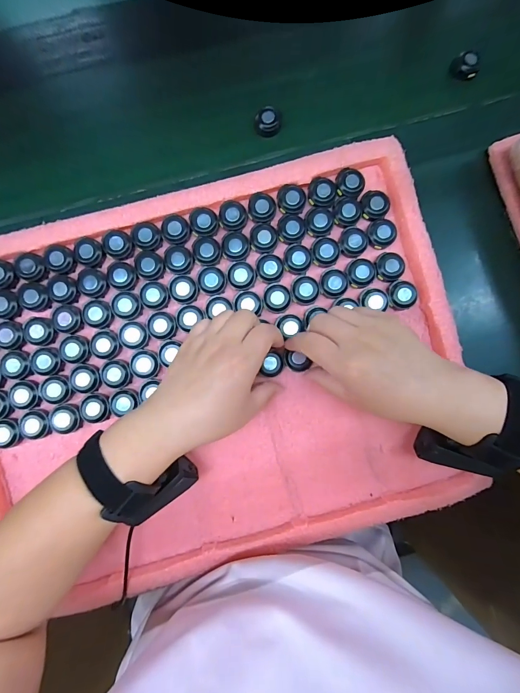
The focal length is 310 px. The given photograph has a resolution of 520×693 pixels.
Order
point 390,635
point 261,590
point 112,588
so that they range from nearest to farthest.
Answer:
point 390,635 < point 261,590 < point 112,588

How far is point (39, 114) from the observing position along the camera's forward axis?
385 millimetres

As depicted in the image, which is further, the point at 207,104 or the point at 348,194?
the point at 207,104

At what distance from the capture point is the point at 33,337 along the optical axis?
316 millimetres

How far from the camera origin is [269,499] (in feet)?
1.075

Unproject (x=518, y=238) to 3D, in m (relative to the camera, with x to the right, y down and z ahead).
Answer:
(0.284, -0.119, 0.346)

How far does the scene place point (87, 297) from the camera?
32.4 centimetres

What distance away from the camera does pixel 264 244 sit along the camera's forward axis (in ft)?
1.062

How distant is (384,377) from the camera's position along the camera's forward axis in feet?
0.798

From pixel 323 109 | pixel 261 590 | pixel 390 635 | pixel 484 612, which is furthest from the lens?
pixel 484 612

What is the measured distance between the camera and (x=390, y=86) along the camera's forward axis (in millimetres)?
365

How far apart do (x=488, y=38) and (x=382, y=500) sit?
1.816 ft

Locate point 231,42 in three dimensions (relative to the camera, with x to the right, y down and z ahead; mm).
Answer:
(-36, -377, 390)

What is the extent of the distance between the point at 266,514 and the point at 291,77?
504mm

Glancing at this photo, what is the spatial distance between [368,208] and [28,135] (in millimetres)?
420

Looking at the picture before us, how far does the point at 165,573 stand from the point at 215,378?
0.712 feet

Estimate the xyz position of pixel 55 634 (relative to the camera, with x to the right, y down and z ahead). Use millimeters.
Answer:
(-302, 425, 463)

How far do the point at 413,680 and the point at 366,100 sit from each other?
52.7cm

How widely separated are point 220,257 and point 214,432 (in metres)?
0.180

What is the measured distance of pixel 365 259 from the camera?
1.078ft

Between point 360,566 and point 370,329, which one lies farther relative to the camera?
point 360,566

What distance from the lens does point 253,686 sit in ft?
0.645

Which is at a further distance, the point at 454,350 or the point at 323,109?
the point at 323,109
